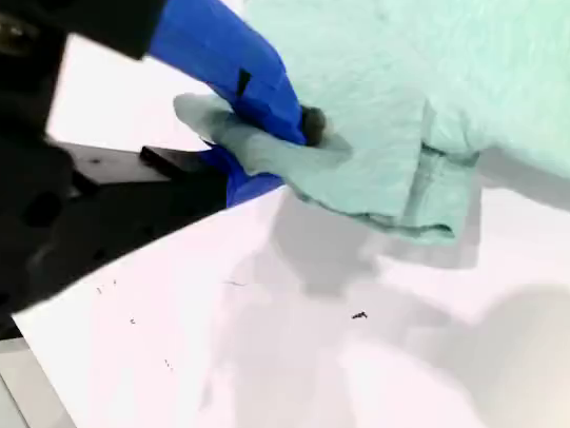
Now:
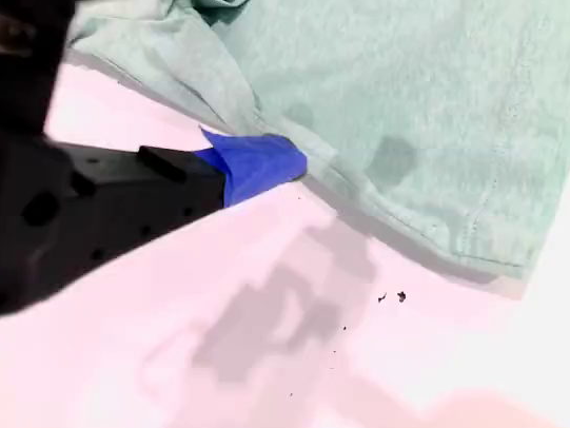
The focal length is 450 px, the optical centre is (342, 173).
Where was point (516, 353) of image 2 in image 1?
out of view
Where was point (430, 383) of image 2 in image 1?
out of view
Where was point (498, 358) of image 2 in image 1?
out of view
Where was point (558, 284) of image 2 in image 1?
out of view
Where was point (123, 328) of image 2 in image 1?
out of view
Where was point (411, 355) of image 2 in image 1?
out of view
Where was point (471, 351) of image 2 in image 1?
out of view
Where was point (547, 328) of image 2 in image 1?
out of view
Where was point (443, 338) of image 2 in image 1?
out of view
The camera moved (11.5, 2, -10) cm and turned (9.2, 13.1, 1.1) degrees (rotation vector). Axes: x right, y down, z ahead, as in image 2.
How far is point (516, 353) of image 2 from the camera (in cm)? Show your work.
Same point in image 1: out of view, so can't triangulate
Depth by eye: about 12.0 cm
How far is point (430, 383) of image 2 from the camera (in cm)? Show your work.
Same point in image 1: out of view, so can't triangulate
Depth by eye: about 12.7 cm
